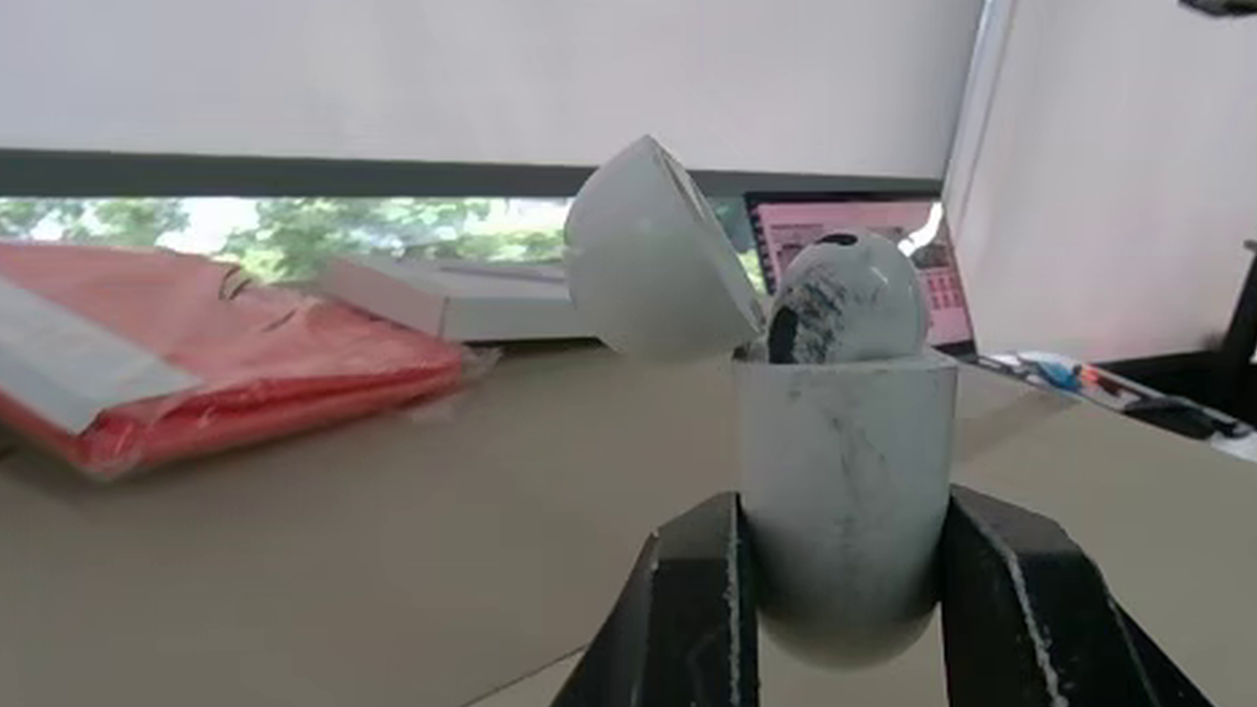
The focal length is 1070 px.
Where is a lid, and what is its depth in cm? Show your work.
Position in the image: (659, 284)
Opposite edges: (591, 175), (705, 358)
Apparent size = √((705 - 591)² + (358 - 175)²) = 216 px
True size ≈ 2.0 cm
Depth = focal length × true size / apparent size = 1070 × 2.0 / 216 = 9.9 cm
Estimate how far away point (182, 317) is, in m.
0.43
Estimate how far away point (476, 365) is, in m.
0.53
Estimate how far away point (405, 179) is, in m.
0.78
